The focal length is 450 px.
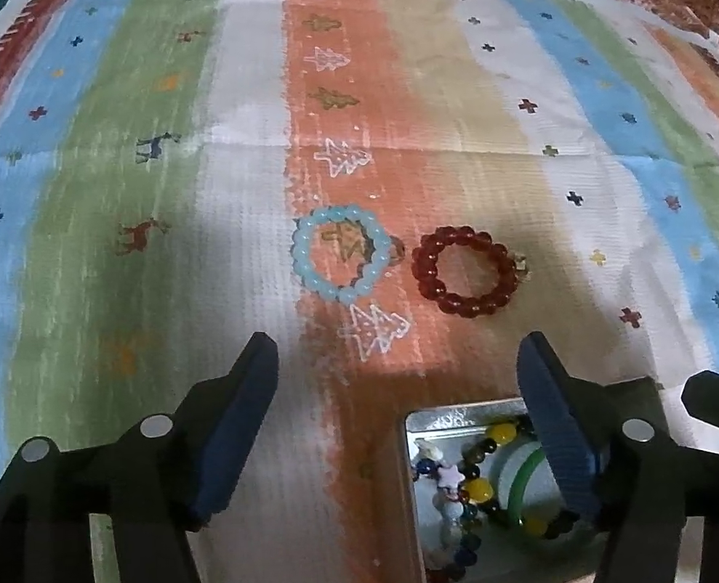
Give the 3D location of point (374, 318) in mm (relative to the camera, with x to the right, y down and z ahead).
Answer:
(9, 16, 269)

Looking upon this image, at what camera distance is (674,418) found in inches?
9.80

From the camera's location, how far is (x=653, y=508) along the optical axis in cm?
5.3

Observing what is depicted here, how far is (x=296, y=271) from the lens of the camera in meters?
0.275

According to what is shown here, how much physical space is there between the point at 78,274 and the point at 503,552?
299mm

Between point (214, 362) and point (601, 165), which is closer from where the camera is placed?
point (214, 362)

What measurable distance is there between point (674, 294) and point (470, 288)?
0.625 ft

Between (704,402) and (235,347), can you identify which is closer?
(704,402)

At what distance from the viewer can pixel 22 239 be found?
24.7 centimetres

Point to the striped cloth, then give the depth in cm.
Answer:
(157, 158), 29.6 cm

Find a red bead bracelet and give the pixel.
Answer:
[466,271]

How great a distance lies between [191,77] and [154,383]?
267mm

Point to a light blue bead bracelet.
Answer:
(342,256)

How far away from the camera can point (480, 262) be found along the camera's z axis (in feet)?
0.986

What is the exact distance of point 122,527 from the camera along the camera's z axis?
2.21 inches

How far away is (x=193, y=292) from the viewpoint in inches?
10.05

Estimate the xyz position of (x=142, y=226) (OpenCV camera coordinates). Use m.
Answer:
(-0.144, -0.039, 0.269)

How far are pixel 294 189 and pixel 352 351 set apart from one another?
0.124m

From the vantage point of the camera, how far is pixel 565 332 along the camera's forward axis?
0.932 feet

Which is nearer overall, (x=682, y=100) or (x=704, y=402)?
(x=704, y=402)
